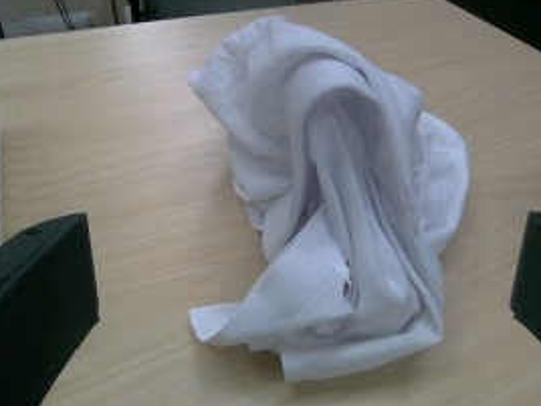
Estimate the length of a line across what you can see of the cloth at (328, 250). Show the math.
True size ~ 15.0 cm
Endpoints: (327, 36), (330, 376)
Apparent size = sqrt((330 - 327)**2 + (376 - 36)**2) = 340 px
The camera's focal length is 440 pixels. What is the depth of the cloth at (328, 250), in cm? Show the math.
Depth = focal length * true size / apparent size = 440 * 15.0 / 340 = 19.4 cm
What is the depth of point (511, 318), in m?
0.237
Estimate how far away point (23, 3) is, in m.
1.347
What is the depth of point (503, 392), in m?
0.207
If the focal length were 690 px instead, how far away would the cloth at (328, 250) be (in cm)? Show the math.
Depth = focal length * true size / apparent size = 690 * 15.0 / 340 = 30.4 cm
